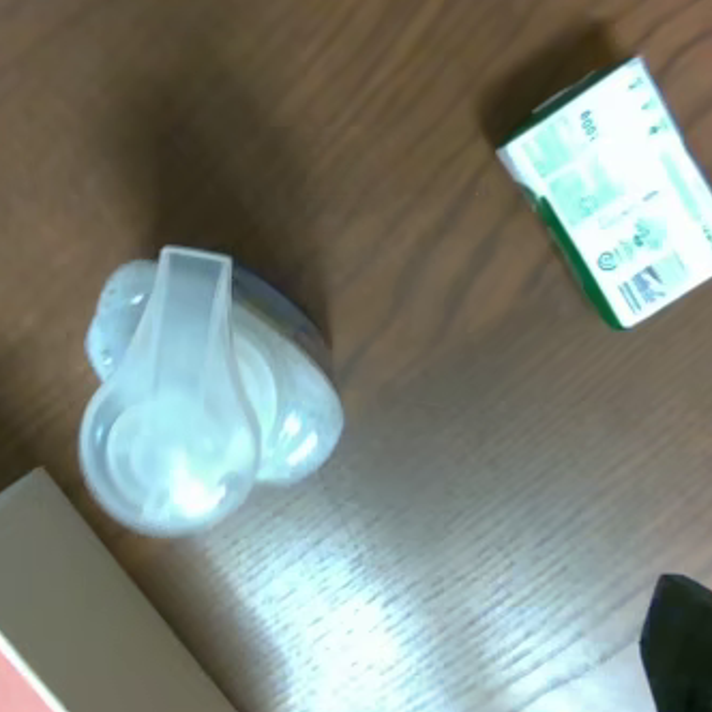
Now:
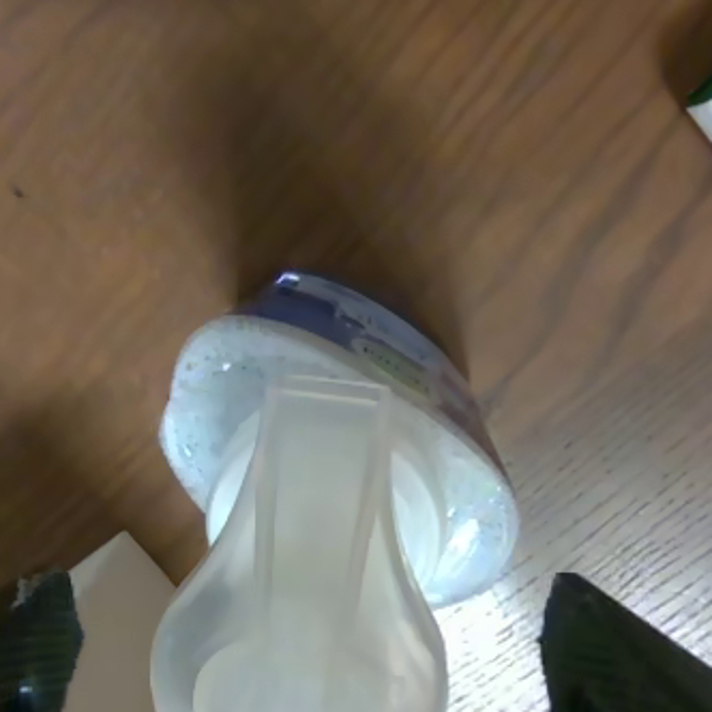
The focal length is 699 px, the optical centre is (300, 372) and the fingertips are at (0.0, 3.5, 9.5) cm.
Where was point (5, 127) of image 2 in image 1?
out of view
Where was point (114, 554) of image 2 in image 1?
[29, 485]
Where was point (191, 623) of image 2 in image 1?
[106, 405]
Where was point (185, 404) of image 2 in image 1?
[107, 318]
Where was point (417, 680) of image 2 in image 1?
[248, 443]
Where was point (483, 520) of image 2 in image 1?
[313, 412]
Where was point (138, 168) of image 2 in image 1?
[76, 161]
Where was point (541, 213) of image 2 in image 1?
[390, 222]
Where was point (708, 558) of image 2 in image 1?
[511, 502]
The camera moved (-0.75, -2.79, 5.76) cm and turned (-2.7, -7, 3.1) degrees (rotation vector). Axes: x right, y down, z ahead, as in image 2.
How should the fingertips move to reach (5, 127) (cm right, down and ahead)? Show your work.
In image 1: out of view, so can't triangulate
Depth by eye ~ 23.0 cm
Right of the camera = (x - centre x) * depth / focal length = (5 - 300) * 23.0 / 699 = -9.7 cm
Down from the camera = (y - centre y) * depth / focal length = (127 - 372) * 23.0 / 699 = -8.1 cm
Offset = (right, down, depth) - fingertips = (-9.7, -8.1, 23.0) - (0.0, 3.5, 9.5) = (-9.7, -11.6, 13.5) cm
If I closed now, would that point be between the fingertips? no
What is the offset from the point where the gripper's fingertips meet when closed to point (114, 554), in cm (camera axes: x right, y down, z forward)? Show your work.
In image 1: (29, 485)
Lens distortion: small
Corrected for the turn = (29, 485) rotated by (2.7, 7, -3.1) degrees = (130, 459)
Parallax in y = 459 - 554 = -95 px
Pixels from centre = 459 - 372 = 87 px
Depth = (focal length * move down - pixels from centre * move ahead) / parallax = (699 * (-2.79) - 87 * 5.76) / (-95) = (-1950.21 - 501.12) / (-95) = -2451.33 / (-95) = 25.8 cm
Right of the camera = (x - centre x) * depth / focal length = (114 - 300) * 25.8 / 699 = -6.9 cm
Down from the camera = (y - centre y) * depth / focal length = (554 - 372) * 25.8 / 699 = 6.7 cm
Offset = (right, down, depth) - fingertips = (-6.9, 6.7, 25.8) - (0.0, 3.5, 9.5) = (-6.9, 3.2, 16.3) cm
If I closed now, would that point be between the fingertips? no
